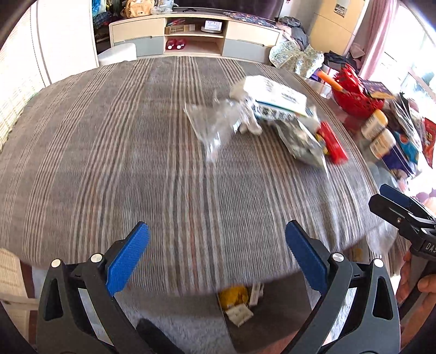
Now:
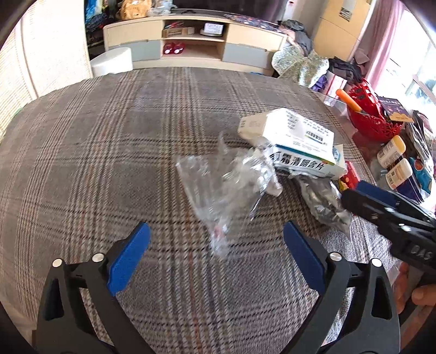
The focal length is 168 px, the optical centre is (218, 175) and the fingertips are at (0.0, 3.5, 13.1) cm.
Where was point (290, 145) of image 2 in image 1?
[267, 101]
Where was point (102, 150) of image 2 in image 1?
[125, 108]
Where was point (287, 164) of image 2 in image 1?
[267, 115]
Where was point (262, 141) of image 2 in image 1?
[244, 94]
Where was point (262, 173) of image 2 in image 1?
[244, 114]
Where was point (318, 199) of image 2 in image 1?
[294, 141]
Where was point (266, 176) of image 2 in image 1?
[247, 116]
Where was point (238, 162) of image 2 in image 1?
[226, 106]
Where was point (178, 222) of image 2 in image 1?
[183, 146]
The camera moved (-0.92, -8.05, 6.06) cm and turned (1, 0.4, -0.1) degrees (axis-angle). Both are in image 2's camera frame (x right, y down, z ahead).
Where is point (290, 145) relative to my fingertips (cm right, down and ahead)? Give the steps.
Same point in image 1: (267, 101)
Lens distortion: too large to triangulate
Depth ≈ 18.9 cm
Right of the camera ≈ 8.7 cm
Down from the camera ≈ -3.6 cm
From the fingertips = (right, down, depth) - fingertips = (8.7, -3.6, 18.9) - (0.0, 3.5, 13.1) = (8.7, -7.1, 5.8) cm
Between the fingers? no
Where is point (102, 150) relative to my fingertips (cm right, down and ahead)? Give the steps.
Same point in image 1: (125, 108)
Lens distortion: too large to triangulate
Depth ≈ 18.6 cm
Right of the camera ≈ -15.6 cm
Down from the camera ≈ -3.3 cm
From the fingertips = (right, down, depth) - fingertips = (-15.6, -3.3, 18.6) - (0.0, 3.5, 13.1) = (-15.6, -6.8, 5.5) cm
Between the fingers? no
